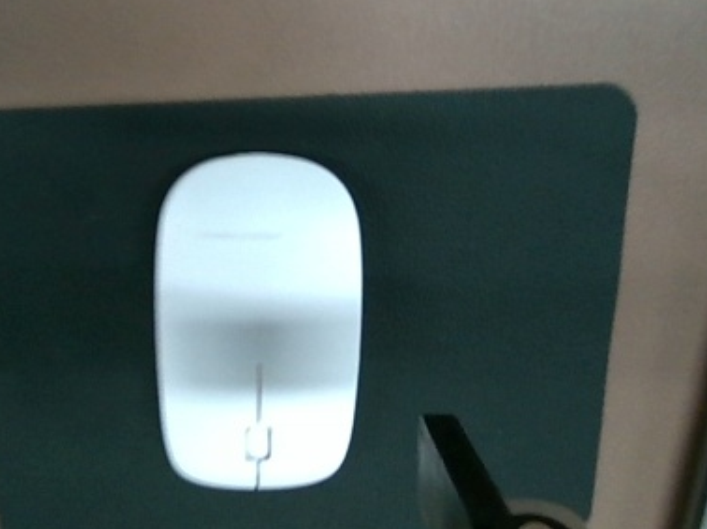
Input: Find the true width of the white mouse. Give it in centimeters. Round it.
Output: 6 centimetres
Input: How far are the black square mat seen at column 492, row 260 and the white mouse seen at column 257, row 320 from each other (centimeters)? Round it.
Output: 7 centimetres
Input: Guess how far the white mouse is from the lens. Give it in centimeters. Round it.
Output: 21 centimetres
